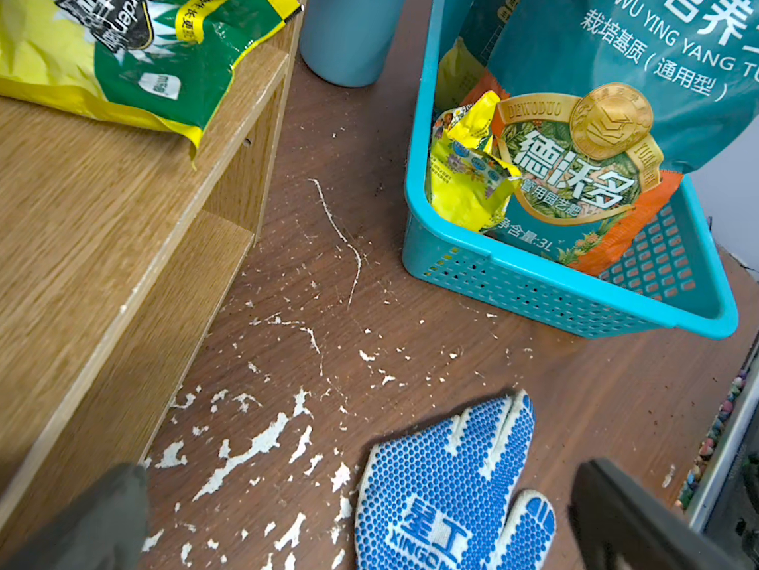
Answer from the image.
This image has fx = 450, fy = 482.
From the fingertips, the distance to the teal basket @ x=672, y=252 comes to 15.8 inches.
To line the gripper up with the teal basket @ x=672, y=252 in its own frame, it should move 10.8 inches to the right and 4.0 inches down.
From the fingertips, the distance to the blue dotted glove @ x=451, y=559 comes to 9.3 inches.
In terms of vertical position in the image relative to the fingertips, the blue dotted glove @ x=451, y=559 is further down.
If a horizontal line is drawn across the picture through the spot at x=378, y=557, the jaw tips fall above it.
